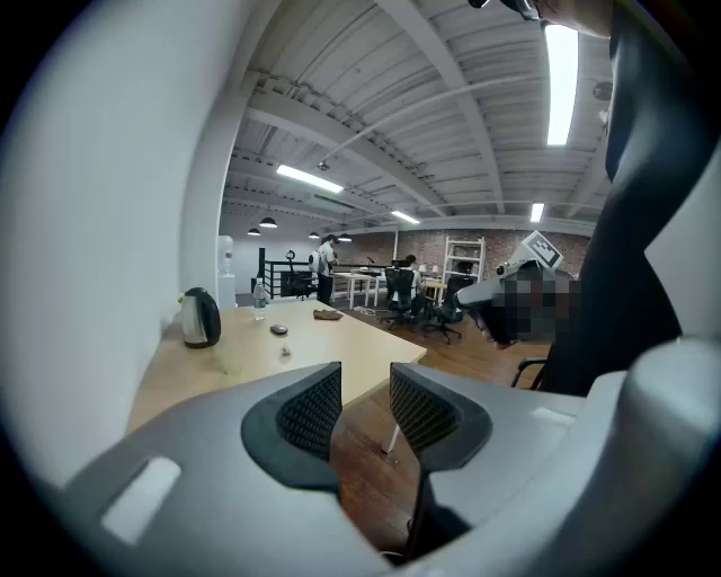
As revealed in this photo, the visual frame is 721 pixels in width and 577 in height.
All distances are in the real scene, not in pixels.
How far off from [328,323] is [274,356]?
1.308 feet

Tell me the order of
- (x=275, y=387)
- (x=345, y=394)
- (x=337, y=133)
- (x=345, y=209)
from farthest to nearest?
(x=345, y=209) → (x=337, y=133) → (x=345, y=394) → (x=275, y=387)

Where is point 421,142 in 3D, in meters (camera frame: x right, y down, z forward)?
(0.889, -2.127, 2.015)

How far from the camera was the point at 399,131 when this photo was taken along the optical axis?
1850mm

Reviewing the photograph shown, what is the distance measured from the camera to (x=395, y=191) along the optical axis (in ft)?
12.65

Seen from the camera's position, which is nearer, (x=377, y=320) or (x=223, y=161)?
(x=223, y=161)

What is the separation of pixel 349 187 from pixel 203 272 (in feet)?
12.67

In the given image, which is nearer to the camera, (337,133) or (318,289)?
(337,133)

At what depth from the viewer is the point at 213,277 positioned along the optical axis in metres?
1.08

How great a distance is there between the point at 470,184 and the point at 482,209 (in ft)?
4.56

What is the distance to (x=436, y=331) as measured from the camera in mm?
2825

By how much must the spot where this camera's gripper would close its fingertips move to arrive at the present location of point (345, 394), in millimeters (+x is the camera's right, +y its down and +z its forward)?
(-54, 247, 307)

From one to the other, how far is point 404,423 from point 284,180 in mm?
4039

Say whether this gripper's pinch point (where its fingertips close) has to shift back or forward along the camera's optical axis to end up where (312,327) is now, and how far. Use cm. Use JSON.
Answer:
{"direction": "forward", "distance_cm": 74.3}

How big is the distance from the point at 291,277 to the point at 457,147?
3.54 m

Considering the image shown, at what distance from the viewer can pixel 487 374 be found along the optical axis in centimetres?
157.4

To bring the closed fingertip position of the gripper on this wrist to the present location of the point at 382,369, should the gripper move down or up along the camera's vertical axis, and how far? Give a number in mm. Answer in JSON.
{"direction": "down", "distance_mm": 237}

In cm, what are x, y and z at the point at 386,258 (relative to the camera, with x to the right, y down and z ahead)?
(81.2, -87.4, 547.1)

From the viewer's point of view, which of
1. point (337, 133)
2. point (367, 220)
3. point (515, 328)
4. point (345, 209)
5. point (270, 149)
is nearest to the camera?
point (515, 328)

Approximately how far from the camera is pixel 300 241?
5.65 meters

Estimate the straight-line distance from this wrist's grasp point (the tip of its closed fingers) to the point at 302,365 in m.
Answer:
0.52

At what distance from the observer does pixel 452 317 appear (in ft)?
7.51

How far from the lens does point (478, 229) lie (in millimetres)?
4091

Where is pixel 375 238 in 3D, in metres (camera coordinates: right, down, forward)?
(0.460, -1.588, 5.606)

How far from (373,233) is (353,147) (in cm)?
369.9

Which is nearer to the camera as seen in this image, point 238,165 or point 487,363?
point 487,363

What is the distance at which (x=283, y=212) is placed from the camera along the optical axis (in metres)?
5.21
